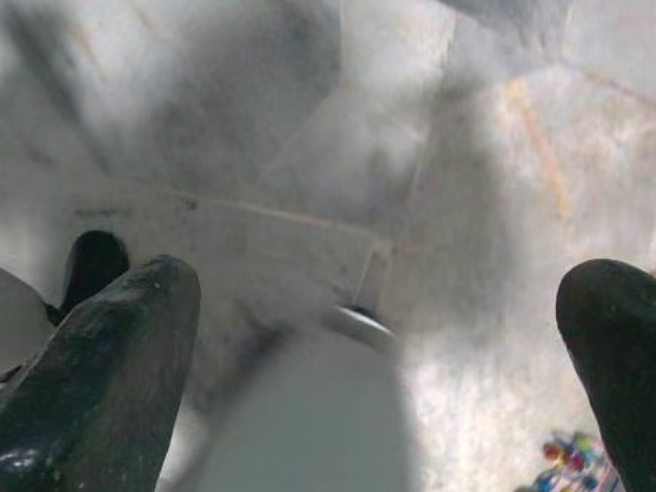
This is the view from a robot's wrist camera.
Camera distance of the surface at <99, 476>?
6.1 centimetres
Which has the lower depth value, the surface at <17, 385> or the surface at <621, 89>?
the surface at <17, 385>
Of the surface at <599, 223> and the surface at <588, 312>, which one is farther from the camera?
the surface at <599, 223>
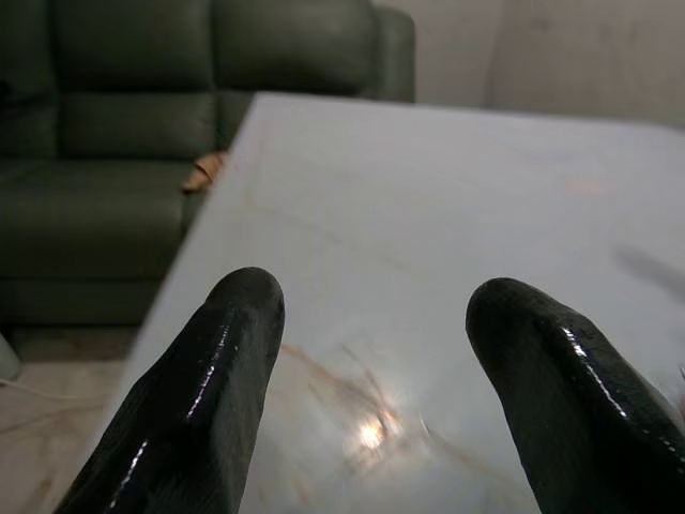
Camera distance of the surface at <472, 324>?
10.2 centimetres
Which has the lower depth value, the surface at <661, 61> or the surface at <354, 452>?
the surface at <354, 452>
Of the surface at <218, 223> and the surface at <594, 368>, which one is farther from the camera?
the surface at <218, 223>
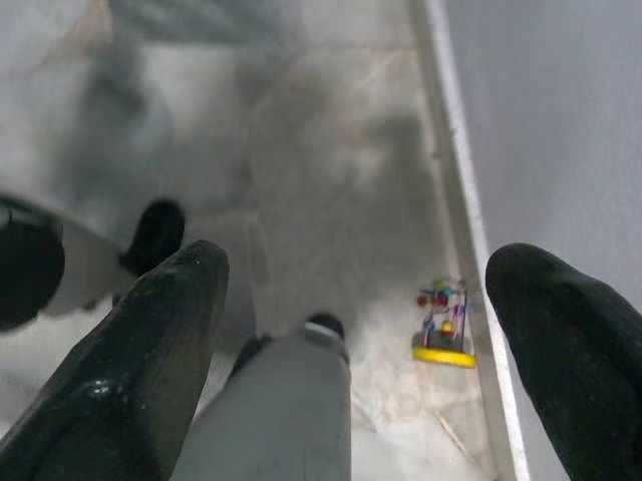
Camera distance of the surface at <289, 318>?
62.1 centimetres
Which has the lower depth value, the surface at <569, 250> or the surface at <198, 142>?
the surface at <569, 250>
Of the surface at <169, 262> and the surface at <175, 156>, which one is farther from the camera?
the surface at <175, 156>
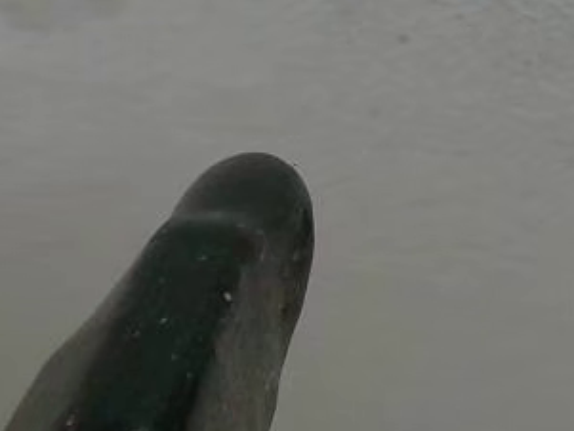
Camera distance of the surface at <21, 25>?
31.1 centimetres
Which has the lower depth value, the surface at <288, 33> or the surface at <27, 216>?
the surface at <288, 33>
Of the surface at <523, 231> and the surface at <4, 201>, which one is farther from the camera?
the surface at <4, 201>
